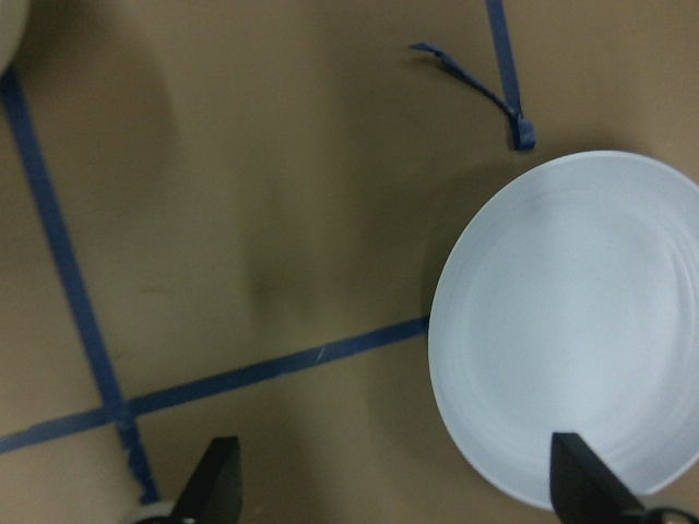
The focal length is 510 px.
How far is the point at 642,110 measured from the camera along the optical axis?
0.981 feet

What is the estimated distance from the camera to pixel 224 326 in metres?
0.257

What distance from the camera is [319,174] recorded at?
0.261 metres

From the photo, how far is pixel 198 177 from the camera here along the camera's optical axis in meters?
0.249

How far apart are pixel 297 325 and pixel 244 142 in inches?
3.83

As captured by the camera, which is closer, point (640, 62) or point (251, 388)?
point (251, 388)

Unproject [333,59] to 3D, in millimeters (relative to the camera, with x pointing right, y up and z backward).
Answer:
(-10, 105, -259)

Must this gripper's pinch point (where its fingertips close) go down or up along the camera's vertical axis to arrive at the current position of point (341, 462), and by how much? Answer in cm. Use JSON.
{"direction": "down", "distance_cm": 5.1}

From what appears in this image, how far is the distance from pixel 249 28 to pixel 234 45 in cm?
1.1

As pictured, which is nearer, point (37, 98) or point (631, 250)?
point (37, 98)

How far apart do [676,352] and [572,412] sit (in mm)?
79

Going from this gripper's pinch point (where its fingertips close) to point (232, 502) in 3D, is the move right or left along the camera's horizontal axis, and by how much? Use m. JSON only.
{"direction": "left", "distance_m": 0.045}

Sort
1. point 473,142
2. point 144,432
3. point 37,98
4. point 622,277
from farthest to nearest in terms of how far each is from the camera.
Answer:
point 622,277
point 473,142
point 144,432
point 37,98

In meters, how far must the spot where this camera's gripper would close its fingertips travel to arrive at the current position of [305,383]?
0.114

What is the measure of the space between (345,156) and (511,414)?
174 mm

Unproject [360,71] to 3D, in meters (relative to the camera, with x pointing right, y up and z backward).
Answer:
(0.004, 0.100, -0.262)

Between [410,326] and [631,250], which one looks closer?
[410,326]

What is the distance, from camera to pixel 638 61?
296mm

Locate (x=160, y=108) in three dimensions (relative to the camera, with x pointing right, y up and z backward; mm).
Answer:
(-92, 75, -243)

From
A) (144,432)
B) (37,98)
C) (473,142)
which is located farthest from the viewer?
(473,142)

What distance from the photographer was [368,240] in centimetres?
26.9

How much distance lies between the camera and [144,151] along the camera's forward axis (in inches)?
9.58

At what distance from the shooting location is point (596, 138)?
11.57 inches

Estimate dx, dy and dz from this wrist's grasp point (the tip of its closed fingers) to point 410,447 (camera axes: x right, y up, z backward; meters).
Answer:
(0.020, -0.045, -0.123)

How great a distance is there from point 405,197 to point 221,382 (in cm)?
13.7

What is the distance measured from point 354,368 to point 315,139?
0.123 m

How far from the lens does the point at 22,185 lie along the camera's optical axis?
0.234m
